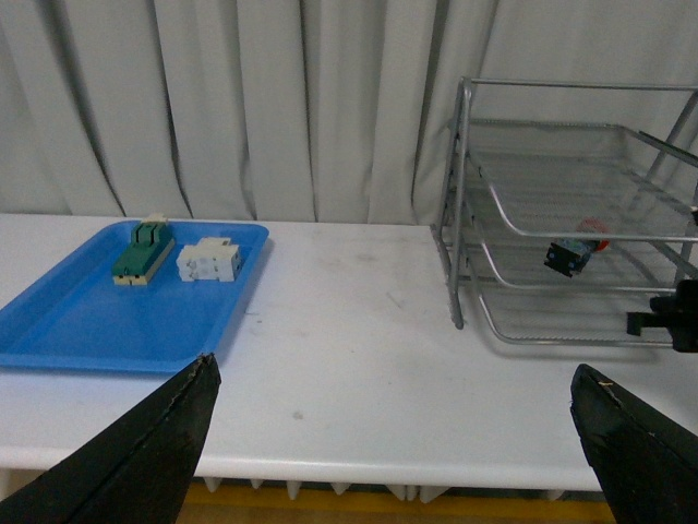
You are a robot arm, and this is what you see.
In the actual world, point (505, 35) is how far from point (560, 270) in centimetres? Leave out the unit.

33.0

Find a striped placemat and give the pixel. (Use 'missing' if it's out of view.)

missing

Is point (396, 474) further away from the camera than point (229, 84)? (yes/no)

no

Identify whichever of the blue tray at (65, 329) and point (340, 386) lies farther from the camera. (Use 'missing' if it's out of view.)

blue tray at (65, 329)

